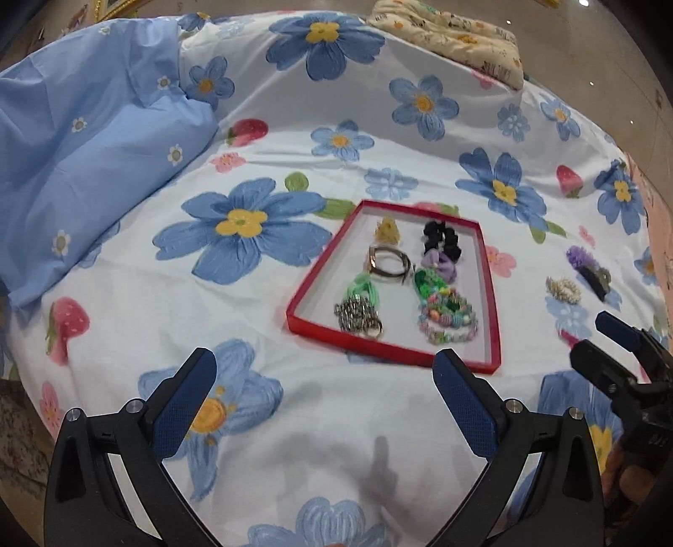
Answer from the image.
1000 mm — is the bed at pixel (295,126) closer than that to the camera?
yes
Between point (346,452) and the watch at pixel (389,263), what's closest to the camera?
point (346,452)
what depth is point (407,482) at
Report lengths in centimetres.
12.1 cm
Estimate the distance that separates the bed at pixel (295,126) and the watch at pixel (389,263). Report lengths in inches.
17.5 in
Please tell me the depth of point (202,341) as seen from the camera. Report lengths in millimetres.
221 mm
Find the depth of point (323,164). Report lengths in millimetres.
519 mm
